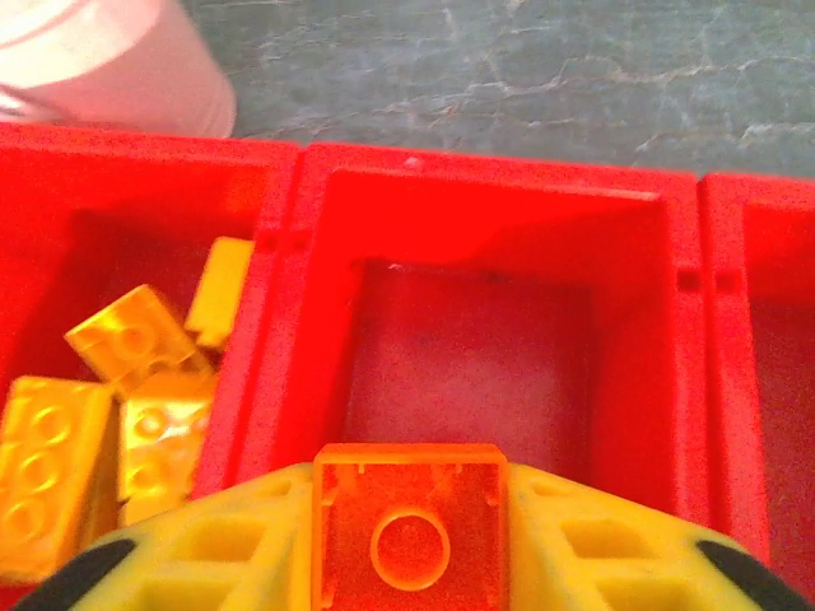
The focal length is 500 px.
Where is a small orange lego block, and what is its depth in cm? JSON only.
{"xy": [131, 340], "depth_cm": 18.8}
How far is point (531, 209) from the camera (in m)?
0.16
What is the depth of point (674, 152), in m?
0.23
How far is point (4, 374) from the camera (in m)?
0.18
